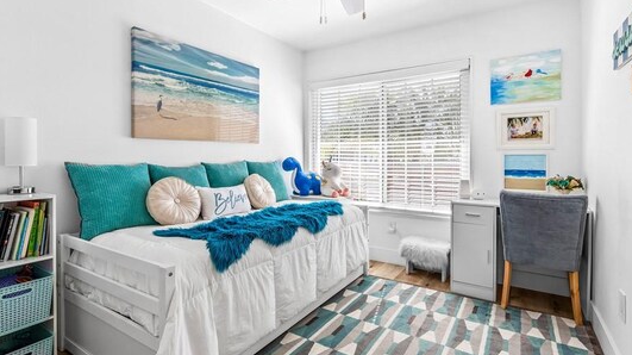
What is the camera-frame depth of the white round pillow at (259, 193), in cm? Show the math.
Opposite edges: (254, 173), (266, 207)
Actual span parallel to the image plane ≈ 32.2 cm
Span in pixels = √((266 - 254)² + (207 - 173)²) = 36 px
Focal length ≈ 340 px
Depth = focal length · actual span / span in pixels = 340 · 32.2 / 36 = 304.1 cm
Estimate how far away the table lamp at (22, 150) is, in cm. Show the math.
Opposite edges: (20, 116), (20, 194)
Actual span parallel to the image plane ≈ 40.2 cm
Span in pixels = 194 - 116 = 78 px
Depth = focal length · actual span / span in pixels = 340 · 40.2 / 78 = 175.2 cm
